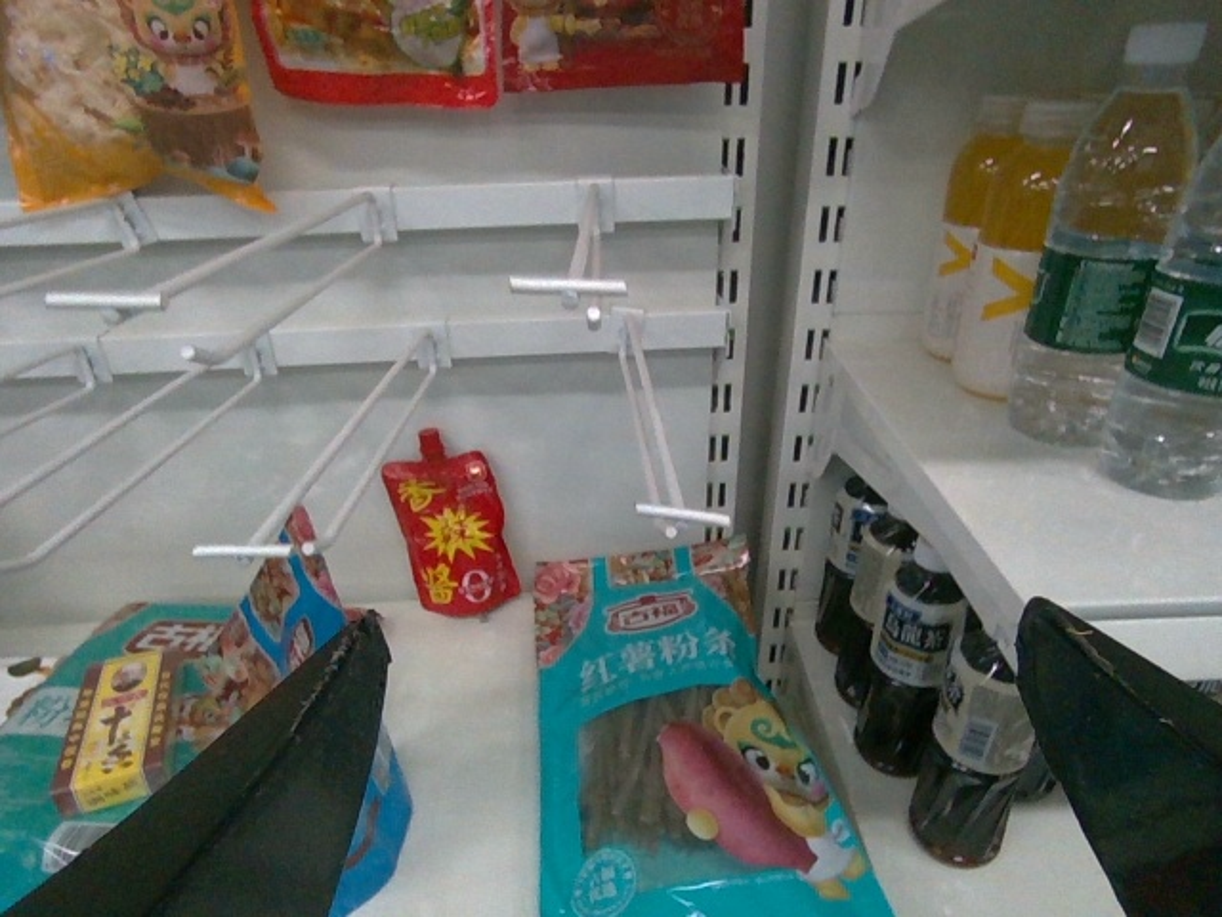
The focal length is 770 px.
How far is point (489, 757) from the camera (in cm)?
56.0
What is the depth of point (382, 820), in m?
0.475
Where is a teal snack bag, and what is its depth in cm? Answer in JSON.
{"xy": [690, 746], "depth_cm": 50.5}
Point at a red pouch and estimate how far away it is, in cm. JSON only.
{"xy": [449, 545], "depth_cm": 67.3}
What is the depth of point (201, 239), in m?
0.534
